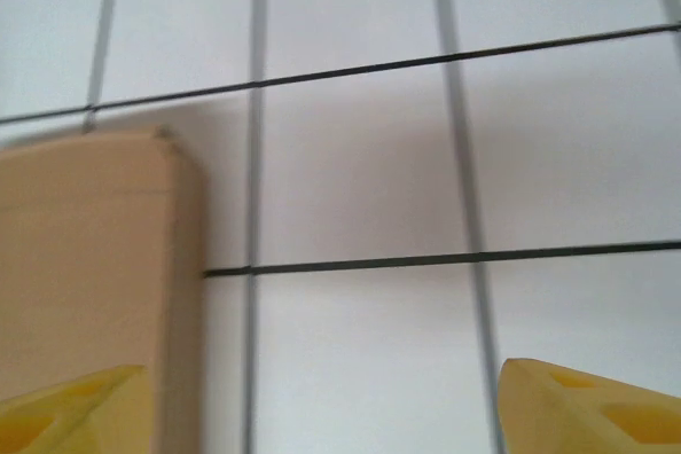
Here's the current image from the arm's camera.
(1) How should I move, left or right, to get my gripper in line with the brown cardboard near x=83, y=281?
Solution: Left
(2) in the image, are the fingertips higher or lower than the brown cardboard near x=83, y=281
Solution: Lower
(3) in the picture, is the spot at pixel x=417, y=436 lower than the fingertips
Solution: Yes
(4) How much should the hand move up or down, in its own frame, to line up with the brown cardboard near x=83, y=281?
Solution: Down by 2 inches
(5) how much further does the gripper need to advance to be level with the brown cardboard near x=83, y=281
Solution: 5 inches
